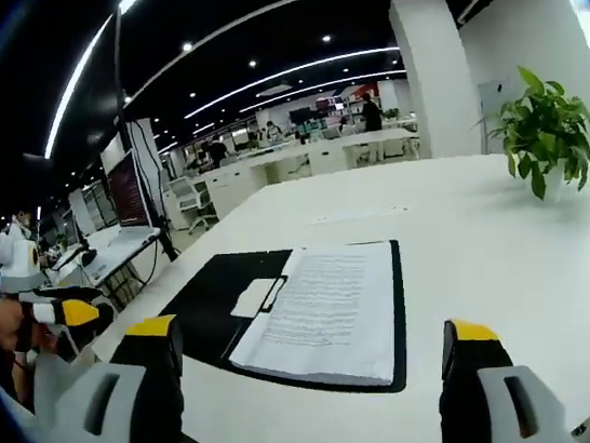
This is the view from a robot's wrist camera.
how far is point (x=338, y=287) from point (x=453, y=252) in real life 24.5 cm
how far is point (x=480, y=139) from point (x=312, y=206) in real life 266.0 cm
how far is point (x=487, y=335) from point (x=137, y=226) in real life 80.8 cm
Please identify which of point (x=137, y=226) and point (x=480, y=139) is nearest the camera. Point (x=137, y=226)
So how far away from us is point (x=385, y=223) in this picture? 55.0 cm
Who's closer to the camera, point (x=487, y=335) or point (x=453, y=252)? Point (x=487, y=335)
